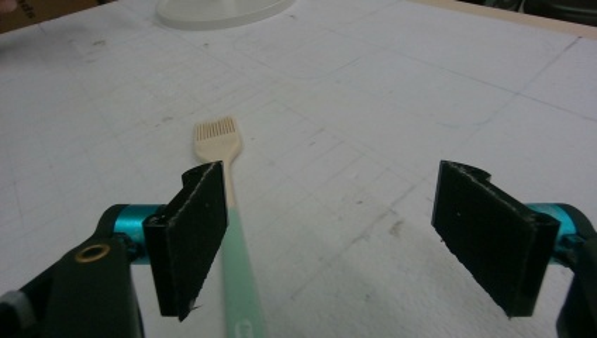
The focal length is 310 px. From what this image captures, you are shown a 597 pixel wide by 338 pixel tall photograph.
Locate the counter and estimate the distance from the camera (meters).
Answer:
[366, 90], 0.256 meters

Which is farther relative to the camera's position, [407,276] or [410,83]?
[410,83]

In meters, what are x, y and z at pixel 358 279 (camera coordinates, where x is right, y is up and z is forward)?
(0.028, -0.052, 0.143)

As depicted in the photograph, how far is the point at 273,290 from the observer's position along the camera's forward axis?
0.470 feet

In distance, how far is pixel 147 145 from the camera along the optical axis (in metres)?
0.233

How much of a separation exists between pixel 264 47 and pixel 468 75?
0.206m

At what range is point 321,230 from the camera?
0.539 feet

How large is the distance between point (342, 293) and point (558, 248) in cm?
9.0

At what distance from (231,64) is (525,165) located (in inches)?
10.51

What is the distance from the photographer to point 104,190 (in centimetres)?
20.3

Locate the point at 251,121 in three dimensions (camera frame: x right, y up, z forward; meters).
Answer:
(-0.037, 0.037, 0.241)

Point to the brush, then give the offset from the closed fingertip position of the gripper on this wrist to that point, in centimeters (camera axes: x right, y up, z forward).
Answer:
(238,271), offset (-3.8, -4.4, 3.9)

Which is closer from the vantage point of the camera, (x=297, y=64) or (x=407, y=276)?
(x=407, y=276)

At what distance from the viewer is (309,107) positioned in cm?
24.6

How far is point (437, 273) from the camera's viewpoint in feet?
0.463

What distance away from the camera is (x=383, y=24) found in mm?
351

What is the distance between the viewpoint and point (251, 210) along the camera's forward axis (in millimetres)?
178

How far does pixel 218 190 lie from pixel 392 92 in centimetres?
20.0
